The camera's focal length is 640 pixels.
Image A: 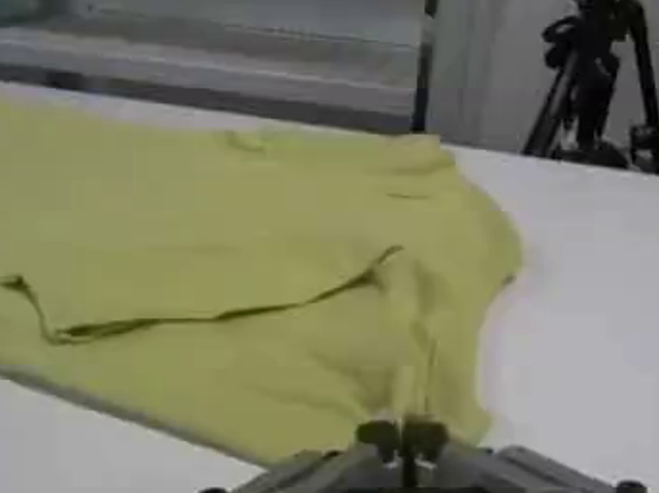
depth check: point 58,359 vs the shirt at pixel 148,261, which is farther The shirt at pixel 148,261 is the farther one.
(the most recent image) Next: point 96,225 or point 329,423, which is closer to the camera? Point 329,423 is nearer.
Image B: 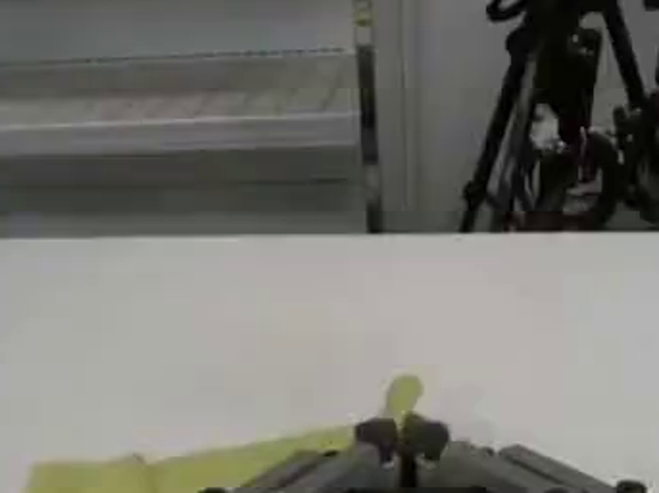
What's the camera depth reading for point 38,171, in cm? Close to 128.2 centimeters.
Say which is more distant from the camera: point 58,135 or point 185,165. Looks like point 185,165.
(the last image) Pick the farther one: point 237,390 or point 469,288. Looks like point 469,288.
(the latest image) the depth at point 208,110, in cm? It's 88.5 centimeters away.
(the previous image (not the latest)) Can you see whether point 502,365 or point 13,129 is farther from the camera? Looks like point 13,129.
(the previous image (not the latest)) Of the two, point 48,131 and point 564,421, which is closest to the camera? Point 564,421 is closest.
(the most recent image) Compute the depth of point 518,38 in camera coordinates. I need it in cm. Point 518,38 sits about 78.9 centimeters away.
